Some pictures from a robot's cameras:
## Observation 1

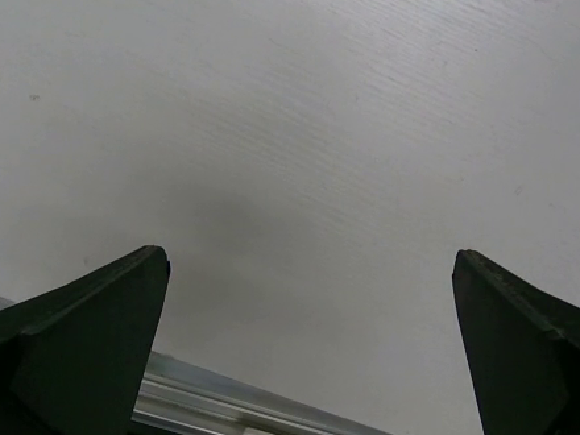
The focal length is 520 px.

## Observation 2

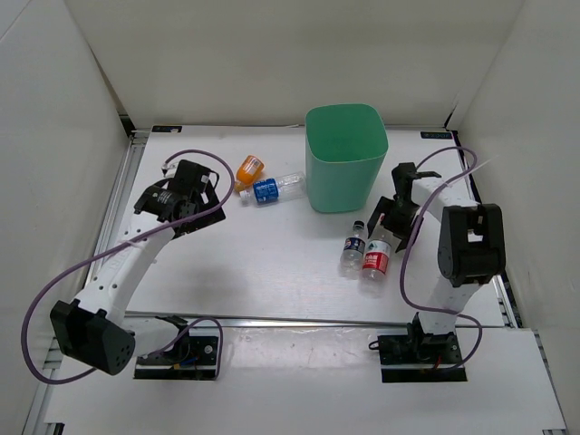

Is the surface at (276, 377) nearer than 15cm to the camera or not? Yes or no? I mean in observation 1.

no

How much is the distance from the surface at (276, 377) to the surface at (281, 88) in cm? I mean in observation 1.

about 20.0cm

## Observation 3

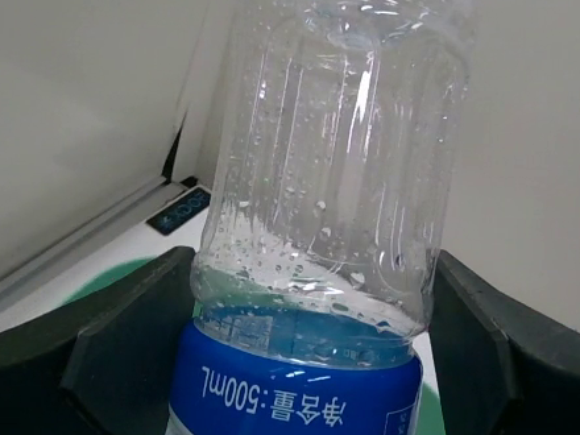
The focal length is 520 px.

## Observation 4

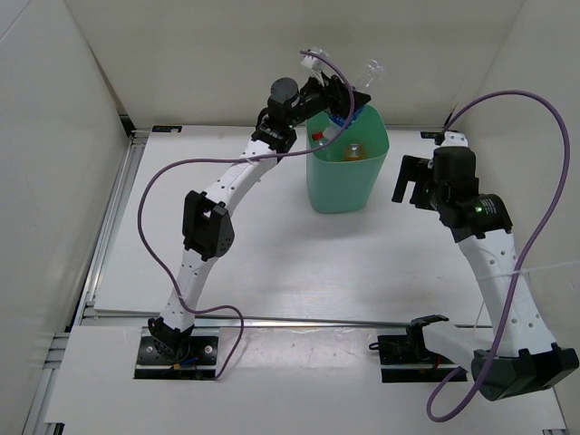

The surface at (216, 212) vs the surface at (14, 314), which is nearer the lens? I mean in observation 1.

the surface at (14, 314)

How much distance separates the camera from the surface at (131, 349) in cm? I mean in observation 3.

about 10.9cm

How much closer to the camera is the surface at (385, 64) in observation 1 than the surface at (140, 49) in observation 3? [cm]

21.9cm

